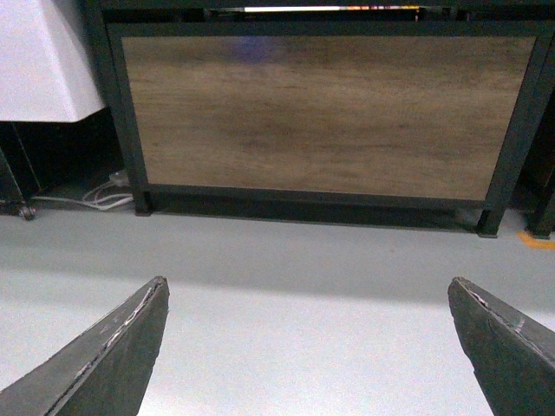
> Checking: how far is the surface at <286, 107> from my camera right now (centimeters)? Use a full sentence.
Relative to the camera, the surface at <286, 107> sits at a depth of 86.4 cm.
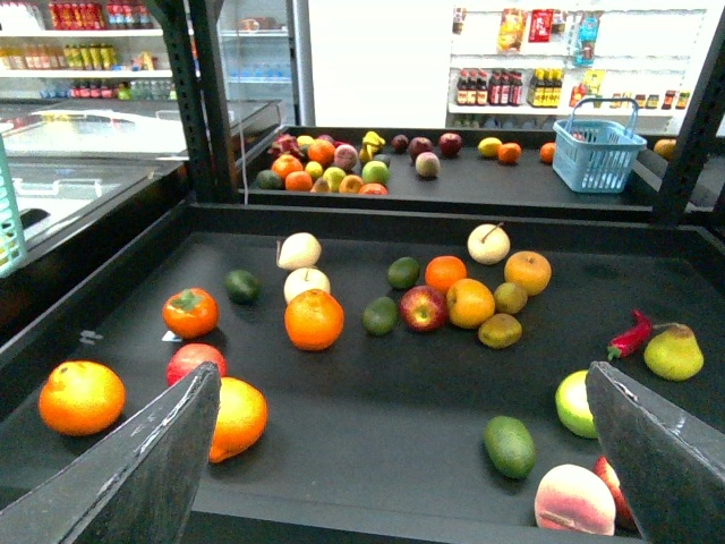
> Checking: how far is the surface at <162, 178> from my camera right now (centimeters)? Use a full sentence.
Relative to the camera, the surface at <162, 178> sits at a depth of 104.5 cm.
